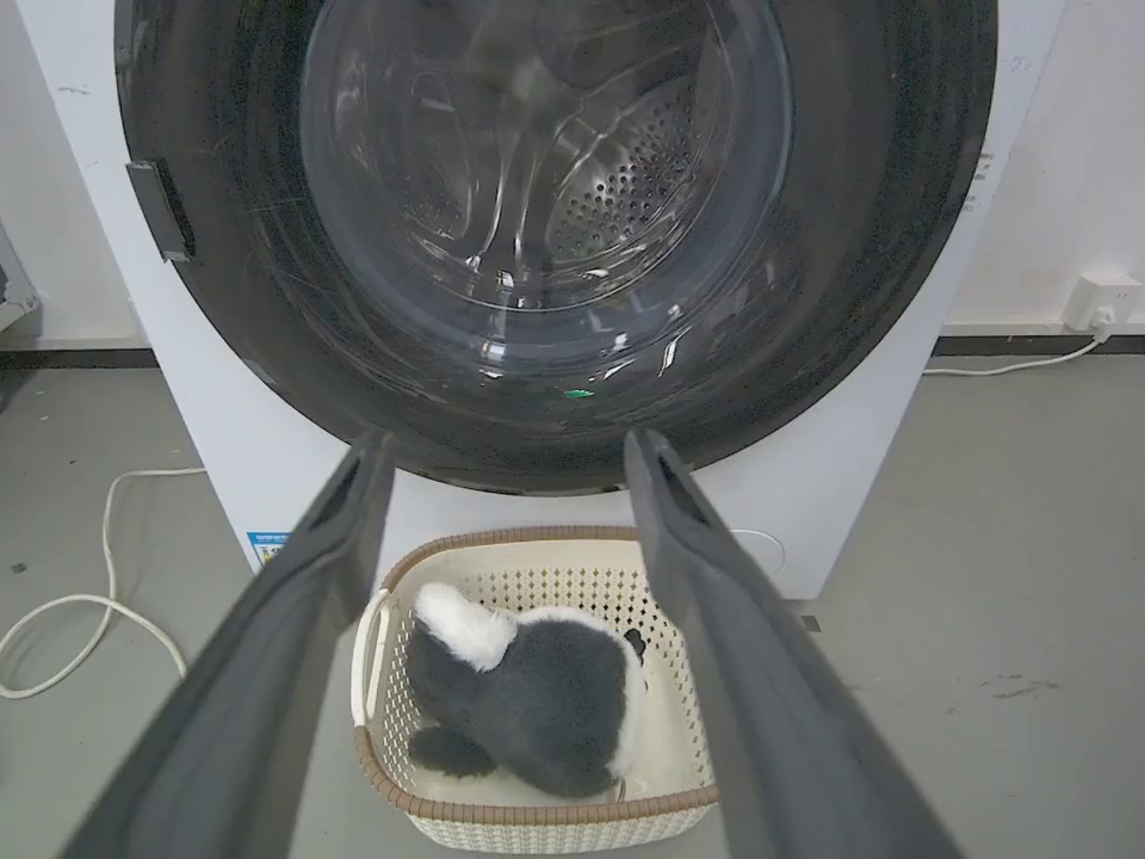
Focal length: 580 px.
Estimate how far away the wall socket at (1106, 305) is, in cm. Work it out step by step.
Real size ≈ 10.3 cm
Edge pixels: (1072, 292), (1129, 315)
Apparent size = sqrt((1129 - 1072)^2 + (315 - 292)^2) = 61 px
Distance = focal length * real size / apparent size = 580 * 10.3 / 61 = 97.9 cm
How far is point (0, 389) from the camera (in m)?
1.024
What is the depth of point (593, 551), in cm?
55.4
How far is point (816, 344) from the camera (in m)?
0.381
